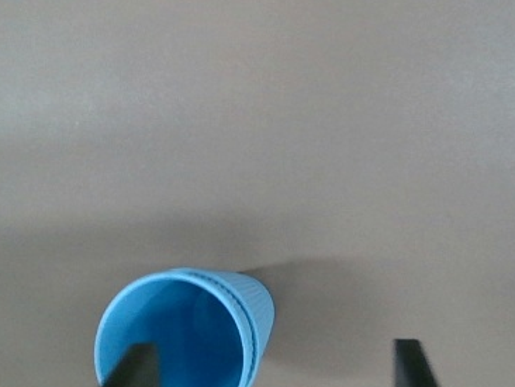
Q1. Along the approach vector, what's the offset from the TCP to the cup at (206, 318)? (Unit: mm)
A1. Estimated 192 mm.

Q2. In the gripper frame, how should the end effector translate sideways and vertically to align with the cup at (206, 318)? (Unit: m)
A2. It's 0.058 m to the left and 0.067 m down in the gripper's frame.

